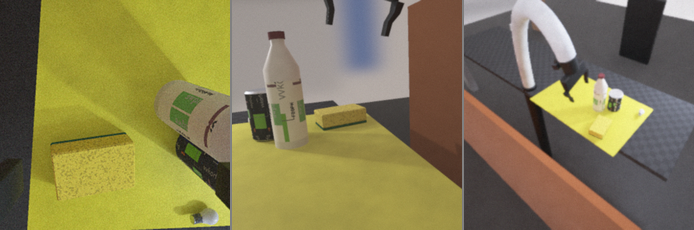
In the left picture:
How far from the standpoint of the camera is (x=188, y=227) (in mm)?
470

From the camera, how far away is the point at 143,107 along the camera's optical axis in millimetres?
365

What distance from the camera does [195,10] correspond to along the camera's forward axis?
34.1 centimetres

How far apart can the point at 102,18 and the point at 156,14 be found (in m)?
0.07

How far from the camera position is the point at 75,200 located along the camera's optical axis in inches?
15.11

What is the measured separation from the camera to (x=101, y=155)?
327 millimetres

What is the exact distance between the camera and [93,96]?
338mm

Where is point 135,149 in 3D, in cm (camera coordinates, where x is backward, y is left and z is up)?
(-38.5, -3.2, -5.5)

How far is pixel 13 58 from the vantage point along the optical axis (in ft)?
3.53

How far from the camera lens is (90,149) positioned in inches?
12.62

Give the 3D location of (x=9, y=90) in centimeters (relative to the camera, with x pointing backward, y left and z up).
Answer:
(-111.4, 50.7, 11.5)

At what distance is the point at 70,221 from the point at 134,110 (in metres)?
0.21

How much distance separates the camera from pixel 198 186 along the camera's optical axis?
0.44m

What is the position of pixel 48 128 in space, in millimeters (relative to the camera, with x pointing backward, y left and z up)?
(-334, 95, -19)

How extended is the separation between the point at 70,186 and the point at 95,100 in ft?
0.41
